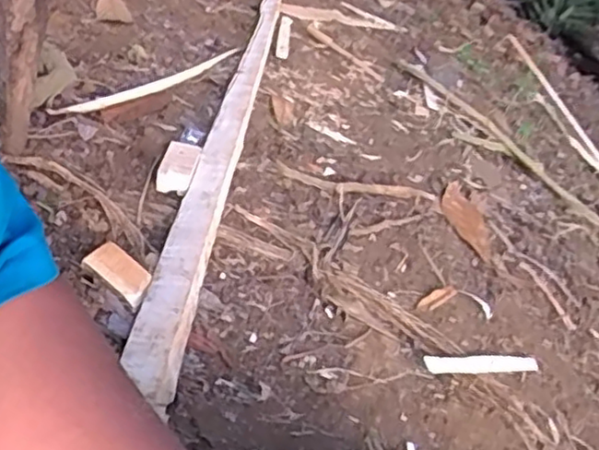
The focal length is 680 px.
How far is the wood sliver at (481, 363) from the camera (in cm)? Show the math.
Endpoints: (424, 364), (538, 365)
Physical size ≈ 13.7 cm
Size in the image = √((538 − 424)² + (365 − 364)²) = 114 px
Depth = focal length × physical size ÷ size in the image = 680 × 13.7 ÷ 114 = 81.7 cm
